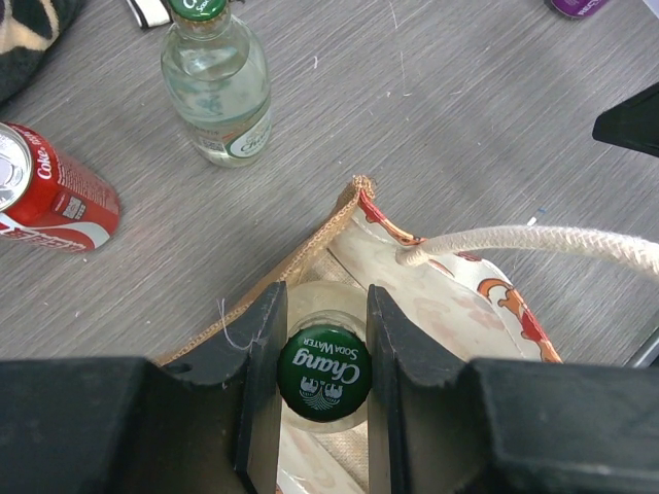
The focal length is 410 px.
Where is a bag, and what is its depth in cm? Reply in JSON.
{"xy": [456, 295], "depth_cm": 24.2}
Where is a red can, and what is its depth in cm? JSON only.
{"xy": [56, 205], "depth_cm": 23.1}
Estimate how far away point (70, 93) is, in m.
0.33
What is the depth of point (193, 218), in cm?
33.3
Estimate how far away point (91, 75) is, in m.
0.34
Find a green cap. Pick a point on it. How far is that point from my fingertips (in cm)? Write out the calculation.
Where the fingertips would meet: at (323, 294), depth ≈ 14.9 cm
Green cap: at (323, 371), depth ≈ 10.8 cm
Ahead = object depth − fingertip depth = 10.8 − 14.9 = -4.1 cm
Right of the fingertips ≈ 0.1 cm
Down from the fingertips ≈ 1.6 cm
Straight-line distance = √(ahead² + right² + down²) = √((-4.1)² + 0.1² + 1.6²) = 4.4 cm
